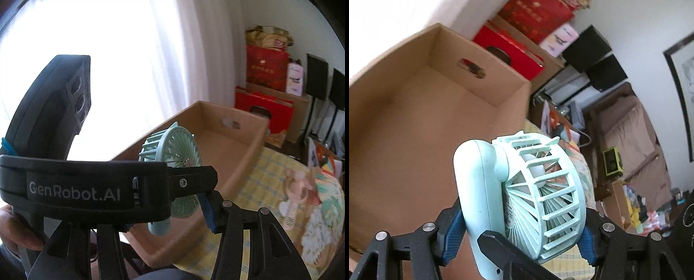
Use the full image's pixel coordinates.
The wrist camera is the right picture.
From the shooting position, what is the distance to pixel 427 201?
8.53 inches

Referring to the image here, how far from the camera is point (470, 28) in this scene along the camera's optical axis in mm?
376

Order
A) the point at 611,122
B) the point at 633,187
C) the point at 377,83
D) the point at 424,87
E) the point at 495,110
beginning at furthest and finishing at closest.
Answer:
the point at 633,187 → the point at 611,122 → the point at 495,110 → the point at 424,87 → the point at 377,83

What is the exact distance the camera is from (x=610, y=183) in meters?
0.760

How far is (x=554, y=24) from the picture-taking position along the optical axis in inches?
22.09

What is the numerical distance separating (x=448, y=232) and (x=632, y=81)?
135.4 cm

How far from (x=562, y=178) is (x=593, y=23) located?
3.471ft

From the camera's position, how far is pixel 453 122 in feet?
1.025

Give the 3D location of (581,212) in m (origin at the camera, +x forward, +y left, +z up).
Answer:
(0.079, -0.031, -0.036)

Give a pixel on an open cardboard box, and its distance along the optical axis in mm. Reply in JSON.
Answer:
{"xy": [393, 135], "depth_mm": 220}

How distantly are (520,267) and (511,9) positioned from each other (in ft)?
2.300

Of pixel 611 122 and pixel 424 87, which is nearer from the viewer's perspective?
pixel 424 87

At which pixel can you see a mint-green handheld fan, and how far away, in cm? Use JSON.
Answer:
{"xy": [528, 191], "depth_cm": 8.0}

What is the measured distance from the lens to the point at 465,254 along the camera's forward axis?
0.196 m

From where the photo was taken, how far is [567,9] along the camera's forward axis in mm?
501

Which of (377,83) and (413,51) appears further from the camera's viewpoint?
(413,51)

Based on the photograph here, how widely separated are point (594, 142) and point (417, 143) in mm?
932

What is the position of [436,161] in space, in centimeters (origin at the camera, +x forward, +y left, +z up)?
(25.6, 13.8, -3.3)

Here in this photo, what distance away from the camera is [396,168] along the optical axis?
206mm
